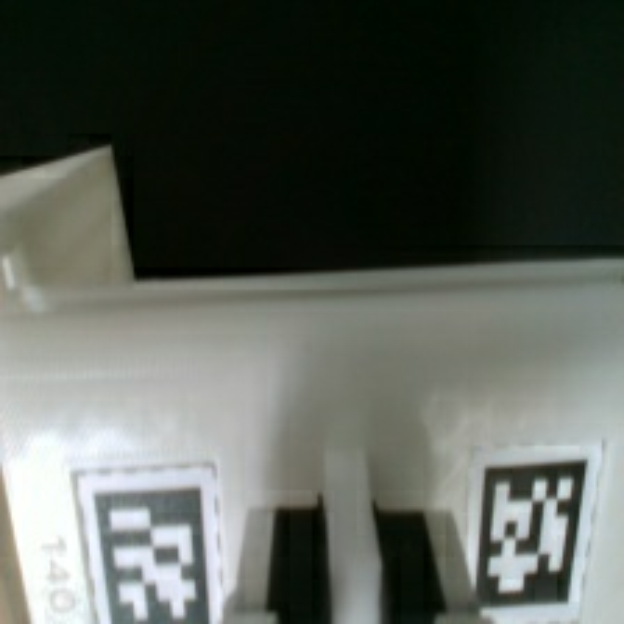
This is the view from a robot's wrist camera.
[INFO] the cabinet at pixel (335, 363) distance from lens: 7.7 centimeters
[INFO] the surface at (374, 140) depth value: 13.3 centimeters
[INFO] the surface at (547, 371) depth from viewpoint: 7.8 centimeters
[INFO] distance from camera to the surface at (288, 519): 7.9 centimeters
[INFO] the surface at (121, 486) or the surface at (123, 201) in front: the surface at (121, 486)
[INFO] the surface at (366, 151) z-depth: 13.3 centimeters
